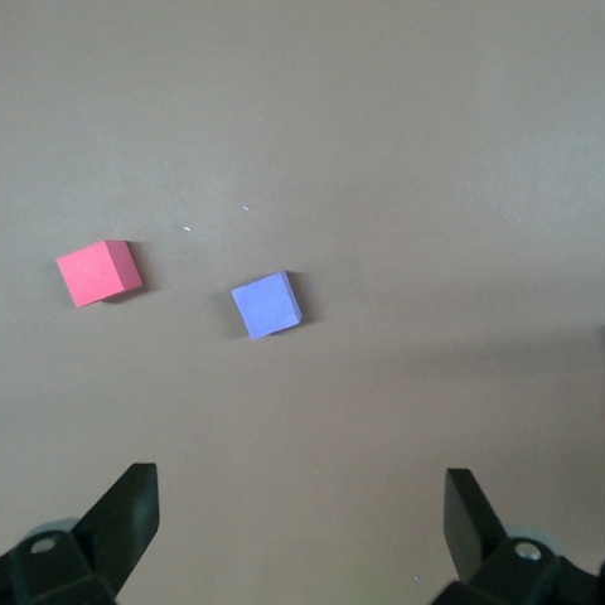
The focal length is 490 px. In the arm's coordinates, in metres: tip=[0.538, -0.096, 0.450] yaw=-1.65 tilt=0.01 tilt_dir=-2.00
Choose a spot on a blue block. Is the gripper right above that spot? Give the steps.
Blue block: pixel (266, 301)
Spot straight below the gripper: (320, 324)
Gap right in the image ~ -0.060 m
Gap up in the image ~ 0.034 m
Image right, in the arm's axes = (cos(yaw), sin(yaw)) = (cos(-1.65), sin(-1.65)) = (-0.079, -0.997)
Image up, in the arm's axes = (-sin(yaw), cos(yaw)) = (0.997, -0.079)
Move = gap right * image right + gap up * image up = -0.060 * (-0.079, -0.997) + 0.034 * (0.997, -0.079) = (0.039, 0.057) m
Goal = tip + move = (0.538, -0.096) + (0.039, 0.057) = (0.577, -0.039) m
Length of the move = sqrt(0.039**2 + 0.057**2) = 0.069 m
Lined up (within 0.02 m)? 0.069 >= 0.02, so no
